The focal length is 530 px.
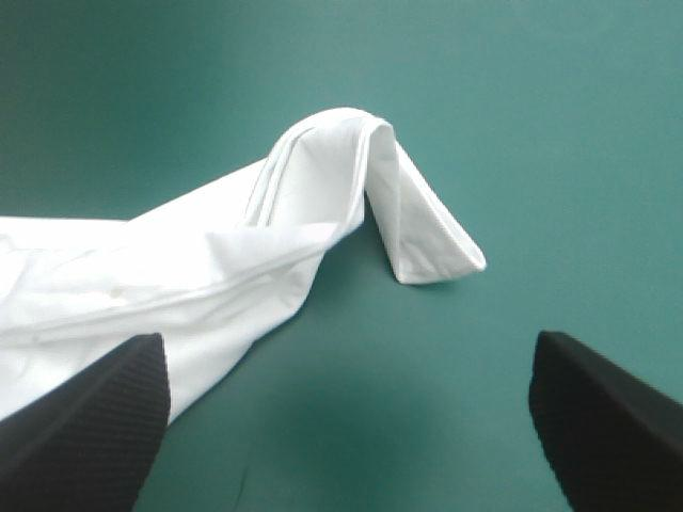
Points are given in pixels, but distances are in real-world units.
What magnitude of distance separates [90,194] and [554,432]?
0.250 m

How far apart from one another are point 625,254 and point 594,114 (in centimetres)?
8.0

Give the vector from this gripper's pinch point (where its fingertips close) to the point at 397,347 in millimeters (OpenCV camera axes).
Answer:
(27, 26, 140)

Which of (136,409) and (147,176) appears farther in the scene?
(147,176)

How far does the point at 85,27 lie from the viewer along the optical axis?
0.303m

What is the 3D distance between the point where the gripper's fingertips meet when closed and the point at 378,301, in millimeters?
146

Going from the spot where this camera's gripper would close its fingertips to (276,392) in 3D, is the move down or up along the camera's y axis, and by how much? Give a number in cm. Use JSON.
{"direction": "down", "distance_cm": 4.6}

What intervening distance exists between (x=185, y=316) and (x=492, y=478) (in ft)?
0.529

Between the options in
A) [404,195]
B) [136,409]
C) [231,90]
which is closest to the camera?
[136,409]

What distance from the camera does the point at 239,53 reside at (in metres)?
0.301

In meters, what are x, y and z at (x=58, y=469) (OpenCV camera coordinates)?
(-0.042, 0.036, 0.079)

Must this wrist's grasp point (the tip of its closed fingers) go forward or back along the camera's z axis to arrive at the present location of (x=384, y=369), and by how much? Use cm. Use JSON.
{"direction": "forward", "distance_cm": 13.7}

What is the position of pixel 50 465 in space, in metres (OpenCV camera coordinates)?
(-0.042, 0.034, 0.077)

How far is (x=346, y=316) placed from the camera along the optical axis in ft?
0.870

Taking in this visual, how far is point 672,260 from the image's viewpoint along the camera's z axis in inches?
10.84

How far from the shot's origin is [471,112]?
29.5 cm

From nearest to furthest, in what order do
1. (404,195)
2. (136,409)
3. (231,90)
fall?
(136,409), (404,195), (231,90)

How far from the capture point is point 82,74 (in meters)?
0.295

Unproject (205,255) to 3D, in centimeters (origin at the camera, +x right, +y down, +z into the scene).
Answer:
(-6.0, 1.1, 23.7)

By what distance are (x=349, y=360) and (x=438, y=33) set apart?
0.191 meters

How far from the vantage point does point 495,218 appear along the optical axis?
0.279 metres

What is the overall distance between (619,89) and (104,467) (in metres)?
0.312

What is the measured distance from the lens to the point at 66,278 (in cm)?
23.2

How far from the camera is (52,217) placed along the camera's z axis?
27.5 cm

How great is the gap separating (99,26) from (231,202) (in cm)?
13.3
